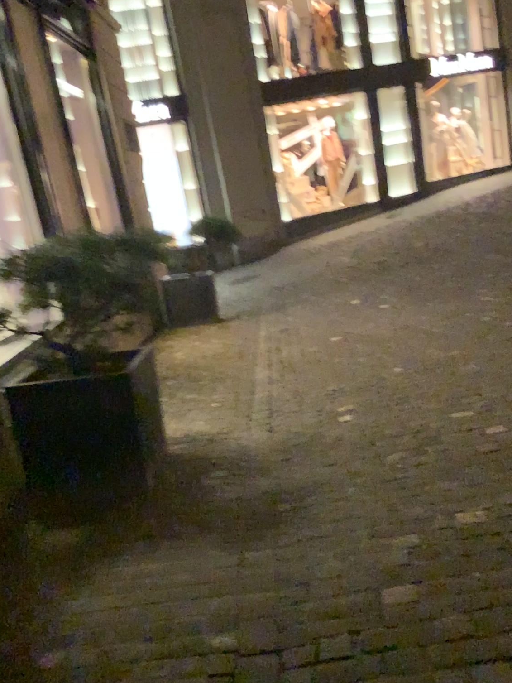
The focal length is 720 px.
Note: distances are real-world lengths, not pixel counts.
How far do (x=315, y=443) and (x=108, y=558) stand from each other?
52.2 inches

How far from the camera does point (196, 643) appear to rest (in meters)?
2.15

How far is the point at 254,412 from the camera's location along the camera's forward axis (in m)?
4.48

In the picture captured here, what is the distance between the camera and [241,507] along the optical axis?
3.11 meters

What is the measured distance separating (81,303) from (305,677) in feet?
6.66

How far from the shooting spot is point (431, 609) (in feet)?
6.77

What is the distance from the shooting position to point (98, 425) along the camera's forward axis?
3.38m

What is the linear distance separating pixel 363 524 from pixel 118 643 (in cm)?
100

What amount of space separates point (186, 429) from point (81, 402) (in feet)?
3.58

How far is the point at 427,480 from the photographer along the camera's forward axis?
9.64ft

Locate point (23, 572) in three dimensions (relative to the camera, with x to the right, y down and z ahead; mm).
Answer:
(-906, 899, 2779)

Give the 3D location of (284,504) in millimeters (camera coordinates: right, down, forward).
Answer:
(123, 693, 3054)

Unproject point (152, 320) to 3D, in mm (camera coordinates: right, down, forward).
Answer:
(-494, -98, 3452)

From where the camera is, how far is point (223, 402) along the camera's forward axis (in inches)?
190

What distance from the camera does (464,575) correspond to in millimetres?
2192

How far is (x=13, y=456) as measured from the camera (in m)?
3.47
